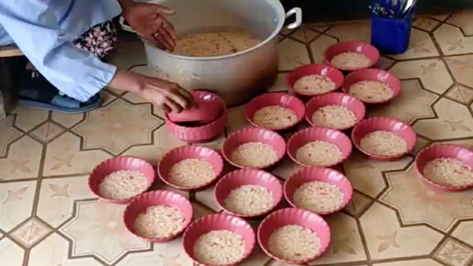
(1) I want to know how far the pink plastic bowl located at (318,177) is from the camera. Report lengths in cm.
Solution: The pink plastic bowl located at (318,177) lies at roughly 235.3 cm from the camera.
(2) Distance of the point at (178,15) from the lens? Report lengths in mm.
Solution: The point at (178,15) sits 2718 mm from the camera.
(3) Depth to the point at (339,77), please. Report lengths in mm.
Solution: Seen from the camera, the point at (339,77) lies at a depth of 2629 mm.
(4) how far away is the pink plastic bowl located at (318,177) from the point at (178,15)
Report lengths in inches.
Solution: Going straight from the point at (178,15) to the pink plastic bowl located at (318,177) covers 25.5 in.
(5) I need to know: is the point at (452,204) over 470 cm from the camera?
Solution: Nope.
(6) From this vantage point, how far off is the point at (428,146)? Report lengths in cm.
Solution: The point at (428,146) is at a depth of 245.3 cm.
